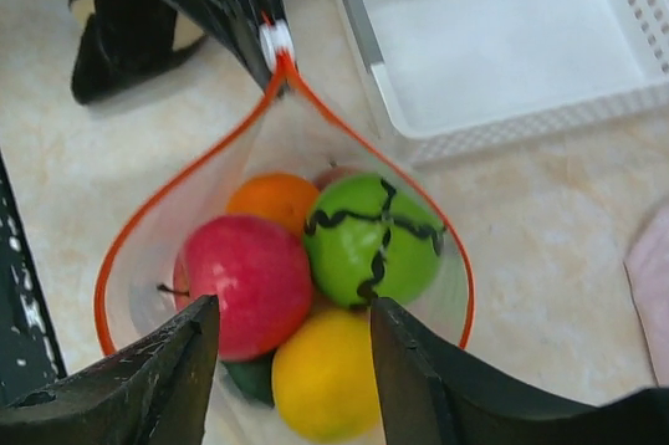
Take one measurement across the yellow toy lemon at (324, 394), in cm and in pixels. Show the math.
True size ≈ 6.5 cm
Edge pixels: (315, 314), (331, 443)
Apparent size = √((331 − 315)² + (443 − 314)²) = 130 px
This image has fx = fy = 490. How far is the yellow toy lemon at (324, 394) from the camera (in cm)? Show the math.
Distance from the camera = focal length × true size ÷ apparent size = 490 × 6.5 ÷ 130 = 24.5 cm
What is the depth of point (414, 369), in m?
0.09
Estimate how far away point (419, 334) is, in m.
0.11
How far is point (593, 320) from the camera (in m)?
0.40
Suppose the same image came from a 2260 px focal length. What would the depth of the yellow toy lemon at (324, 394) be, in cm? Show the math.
Distance from the camera = focal length × true size ÷ apparent size = 2260 × 6.5 ÷ 130 = 113.0 cm
